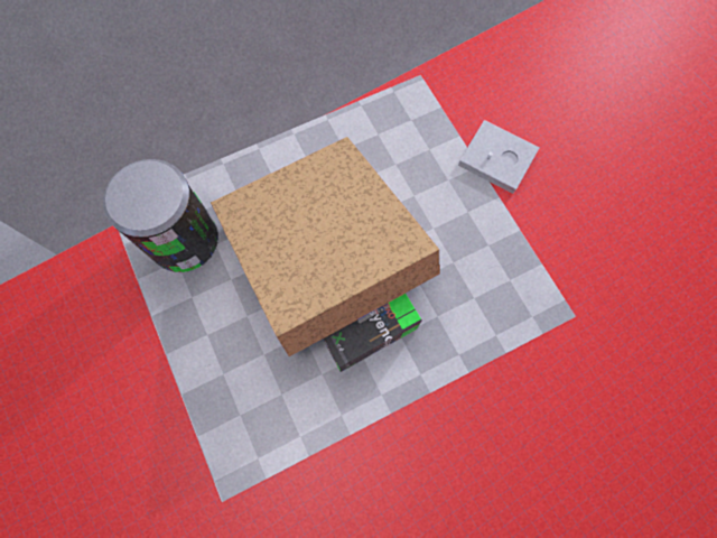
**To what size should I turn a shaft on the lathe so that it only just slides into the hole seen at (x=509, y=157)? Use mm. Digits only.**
19

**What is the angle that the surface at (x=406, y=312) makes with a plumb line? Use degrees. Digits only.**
90

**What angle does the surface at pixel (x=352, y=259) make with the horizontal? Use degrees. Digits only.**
18

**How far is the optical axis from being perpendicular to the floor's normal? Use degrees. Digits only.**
72

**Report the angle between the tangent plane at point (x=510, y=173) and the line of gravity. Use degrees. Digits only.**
90

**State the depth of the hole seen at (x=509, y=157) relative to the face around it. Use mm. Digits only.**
4

